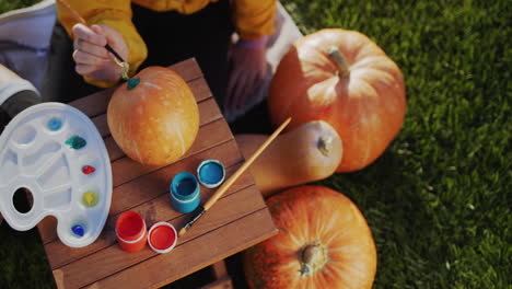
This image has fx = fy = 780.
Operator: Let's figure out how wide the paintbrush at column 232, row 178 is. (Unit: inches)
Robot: 0.4 in
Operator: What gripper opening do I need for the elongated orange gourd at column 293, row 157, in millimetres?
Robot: 84 mm
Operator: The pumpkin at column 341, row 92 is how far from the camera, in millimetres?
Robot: 1253 mm
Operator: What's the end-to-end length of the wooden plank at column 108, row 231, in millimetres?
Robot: 285 mm
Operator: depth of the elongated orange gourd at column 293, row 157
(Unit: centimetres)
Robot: 120.9 cm
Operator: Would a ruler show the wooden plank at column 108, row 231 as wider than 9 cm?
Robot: no
